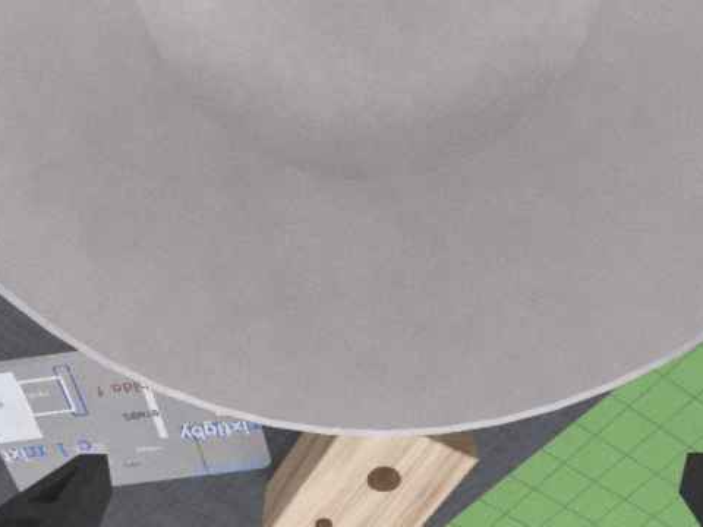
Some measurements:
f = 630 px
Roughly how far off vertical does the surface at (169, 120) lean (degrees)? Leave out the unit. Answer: 24
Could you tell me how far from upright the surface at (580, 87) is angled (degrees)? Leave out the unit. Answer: 25
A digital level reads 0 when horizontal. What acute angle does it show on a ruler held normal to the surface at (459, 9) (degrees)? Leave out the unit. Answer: 90
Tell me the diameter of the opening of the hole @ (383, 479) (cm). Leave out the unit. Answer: 1.0
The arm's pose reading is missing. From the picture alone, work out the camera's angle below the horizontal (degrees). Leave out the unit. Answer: 63
